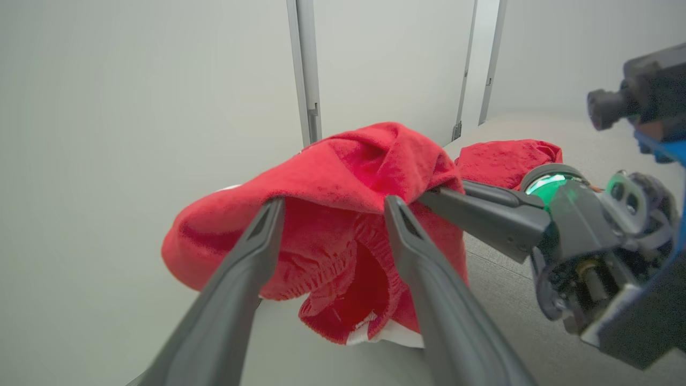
| which farther the spot at pixel [161, 67] vs the spot at pixel [270, 102] | The spot at pixel [270, 102] |
| camera range to the spot at pixel [571, 99] | 114.1 cm |
| the spot at pixel [429, 14] distance to camera | 97.0 cm |
| the spot at pixel [297, 62] minus the spot at pixel [117, 52] depth | 24.0 cm |
| lens-to-spot at pixel [79, 356] distance | 41.9 cm |
| the spot at pixel [79, 356] / the spot at pixel [117, 52] distance | 50.5 cm |
| direct distance the spot at pixel [161, 67]–the spot at pixel [297, 62] | 28.5 cm |
